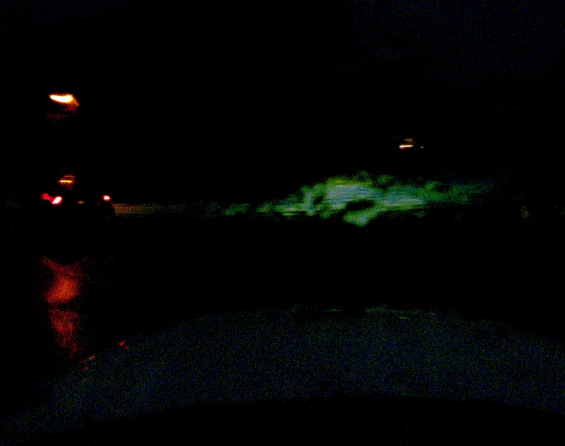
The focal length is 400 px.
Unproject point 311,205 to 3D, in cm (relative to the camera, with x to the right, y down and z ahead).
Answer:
(96, -54, 1284)

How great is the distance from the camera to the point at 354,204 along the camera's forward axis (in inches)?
479

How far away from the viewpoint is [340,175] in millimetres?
16194

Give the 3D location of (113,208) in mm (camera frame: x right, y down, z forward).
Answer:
(-4497, -413, 11489)

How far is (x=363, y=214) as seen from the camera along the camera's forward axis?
11914 mm

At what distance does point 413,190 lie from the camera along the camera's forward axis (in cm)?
1368

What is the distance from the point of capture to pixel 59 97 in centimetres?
2358

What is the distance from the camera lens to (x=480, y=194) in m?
12.4

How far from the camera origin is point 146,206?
1896 cm

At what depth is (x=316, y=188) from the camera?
1621cm

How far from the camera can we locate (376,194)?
13912 millimetres

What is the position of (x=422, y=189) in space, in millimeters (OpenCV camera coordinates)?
(4979, -1118, 13762)
